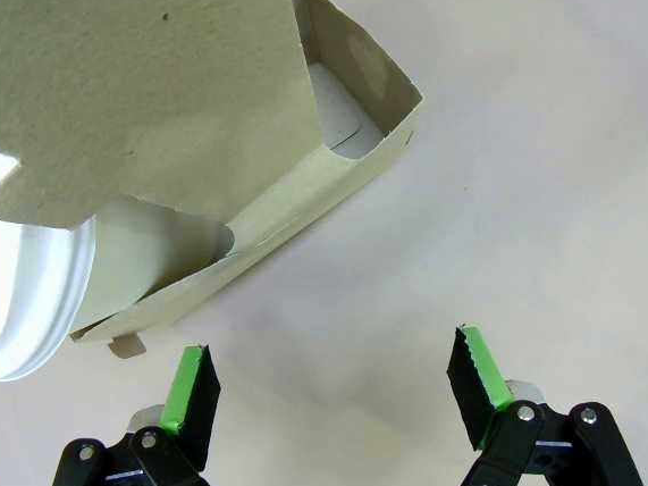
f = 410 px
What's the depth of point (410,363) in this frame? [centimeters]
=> Point (410,363) sits 23.2 cm from the camera.
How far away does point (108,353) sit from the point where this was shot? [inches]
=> In this image, the depth of point (108,353) is roughly 9.9 in.
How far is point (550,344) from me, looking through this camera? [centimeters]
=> Seen from the camera, point (550,344) lies at a depth of 22.4 cm.
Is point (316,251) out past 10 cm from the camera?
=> Yep
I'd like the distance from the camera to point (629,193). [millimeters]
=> In camera coordinates, point (629,193) has a depth of 223 mm.
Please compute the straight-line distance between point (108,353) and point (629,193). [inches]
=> Going straight from point (108,353) to point (629,193) covers 14.7 in.
